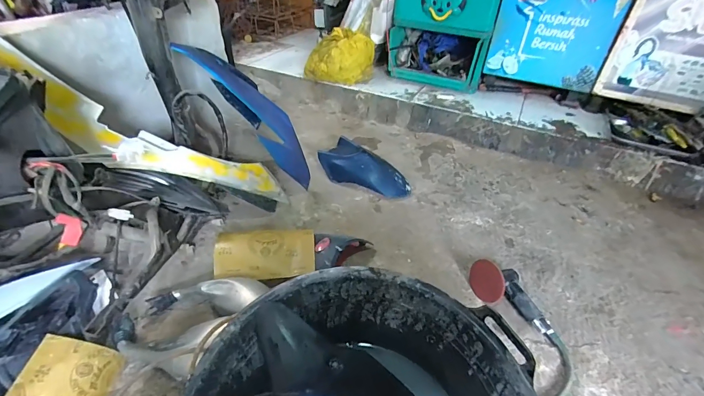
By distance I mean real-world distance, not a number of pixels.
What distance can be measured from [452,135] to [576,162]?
42.0 centimetres

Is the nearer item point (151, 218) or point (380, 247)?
point (151, 218)

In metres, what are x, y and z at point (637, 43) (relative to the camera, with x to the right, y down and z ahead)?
(0.931, -0.505, 1.147)

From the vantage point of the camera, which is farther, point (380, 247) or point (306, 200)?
point (306, 200)

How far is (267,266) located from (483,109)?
0.975 metres

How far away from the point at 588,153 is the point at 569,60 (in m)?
0.358

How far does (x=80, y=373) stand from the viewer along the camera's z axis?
24.20 inches

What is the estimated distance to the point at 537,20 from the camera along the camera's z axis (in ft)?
4.038

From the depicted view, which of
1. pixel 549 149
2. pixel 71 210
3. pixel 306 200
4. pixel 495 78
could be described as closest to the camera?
pixel 71 210

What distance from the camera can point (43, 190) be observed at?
49.4 centimetres

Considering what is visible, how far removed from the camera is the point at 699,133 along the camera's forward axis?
107.5cm

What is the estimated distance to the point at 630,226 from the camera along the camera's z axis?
1.007m

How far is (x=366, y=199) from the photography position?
1.080 metres

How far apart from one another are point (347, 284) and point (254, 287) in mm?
263

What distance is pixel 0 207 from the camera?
0.455m

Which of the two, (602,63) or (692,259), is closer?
(692,259)

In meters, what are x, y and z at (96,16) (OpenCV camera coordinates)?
(-0.615, -0.435, 0.845)

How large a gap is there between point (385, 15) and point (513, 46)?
49.4 cm

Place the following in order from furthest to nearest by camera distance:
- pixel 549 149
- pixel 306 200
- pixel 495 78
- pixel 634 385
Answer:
pixel 495 78
pixel 549 149
pixel 306 200
pixel 634 385

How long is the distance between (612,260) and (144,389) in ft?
3.557

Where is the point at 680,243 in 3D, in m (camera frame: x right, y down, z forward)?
(0.882, 0.123, 0.944)

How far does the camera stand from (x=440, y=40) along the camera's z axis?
1407mm

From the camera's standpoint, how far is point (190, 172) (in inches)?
32.94
